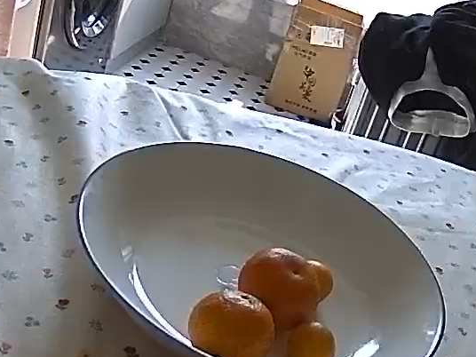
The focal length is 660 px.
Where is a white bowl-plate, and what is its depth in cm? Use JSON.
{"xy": [171, 218], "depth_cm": 39.0}
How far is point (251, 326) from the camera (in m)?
0.29
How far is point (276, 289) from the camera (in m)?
0.32
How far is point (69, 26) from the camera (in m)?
1.82
